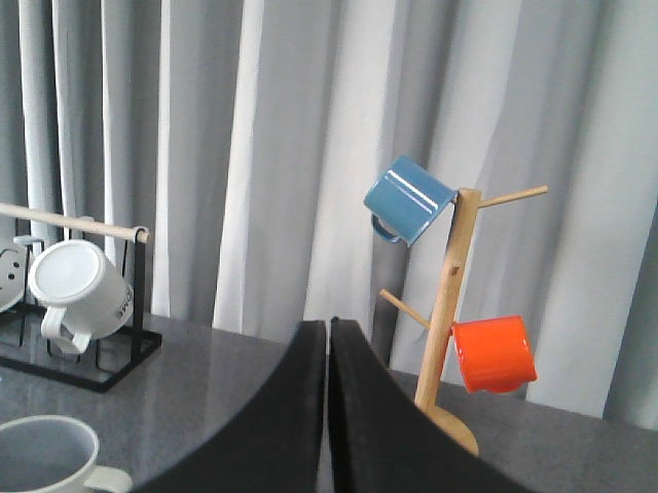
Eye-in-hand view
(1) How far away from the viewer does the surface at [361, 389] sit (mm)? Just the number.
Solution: 82
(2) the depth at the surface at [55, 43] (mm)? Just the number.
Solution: 713
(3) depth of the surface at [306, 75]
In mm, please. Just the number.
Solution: 676
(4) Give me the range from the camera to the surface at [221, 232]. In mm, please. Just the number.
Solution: 762
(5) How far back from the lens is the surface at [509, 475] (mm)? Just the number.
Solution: 533
